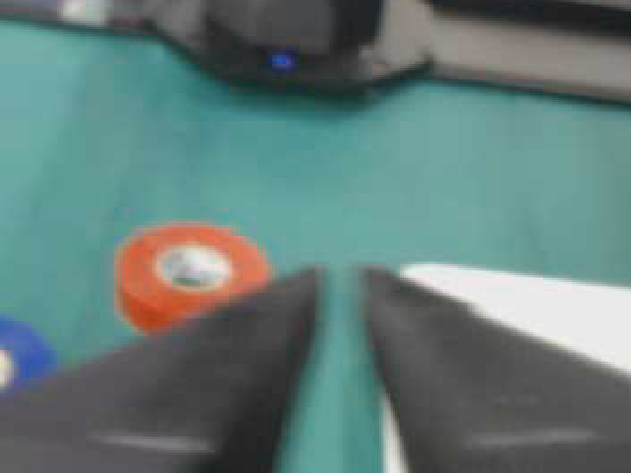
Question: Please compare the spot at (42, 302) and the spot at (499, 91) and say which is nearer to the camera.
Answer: The spot at (42, 302)

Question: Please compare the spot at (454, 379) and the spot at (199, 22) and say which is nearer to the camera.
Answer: The spot at (454, 379)

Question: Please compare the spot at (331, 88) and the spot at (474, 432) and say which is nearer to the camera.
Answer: The spot at (474, 432)

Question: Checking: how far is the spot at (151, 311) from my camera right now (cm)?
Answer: 54 cm

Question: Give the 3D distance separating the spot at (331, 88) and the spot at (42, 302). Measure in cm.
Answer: 28 cm

